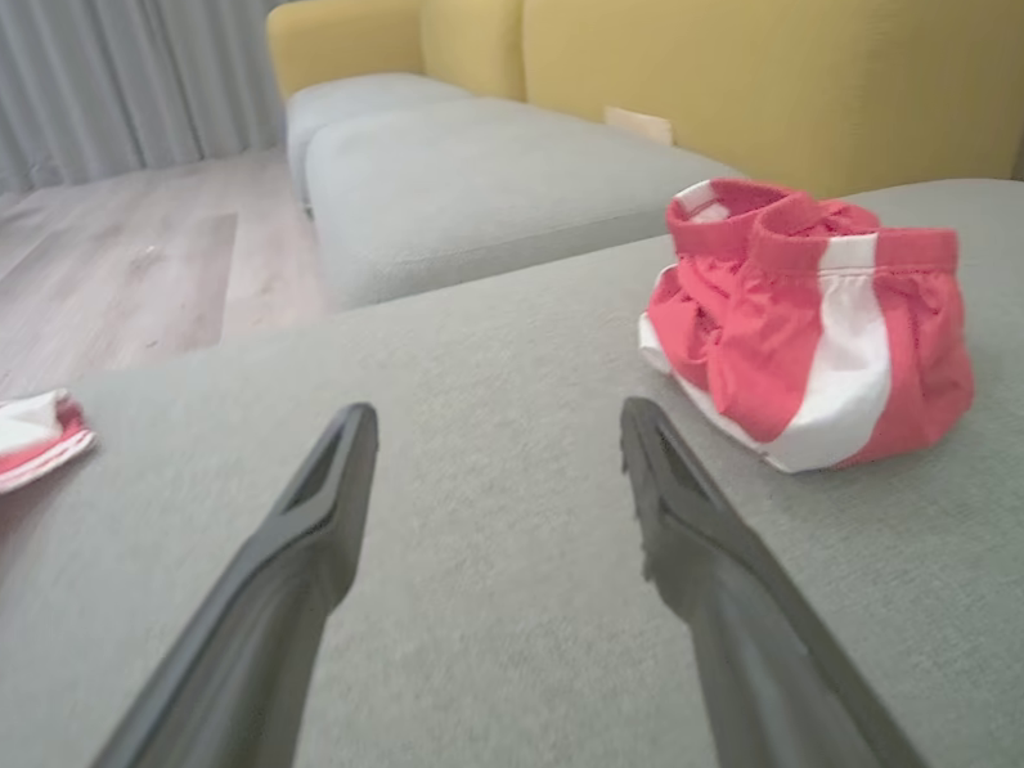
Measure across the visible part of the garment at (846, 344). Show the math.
Real size ≈ 15.9 cm
Edges: (652, 295), (971, 376)
Size in the image = √((971 - 652)² + (376 - 295)²) = 329 px
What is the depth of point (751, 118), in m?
0.88
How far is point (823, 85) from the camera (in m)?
0.76
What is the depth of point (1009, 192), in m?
0.58
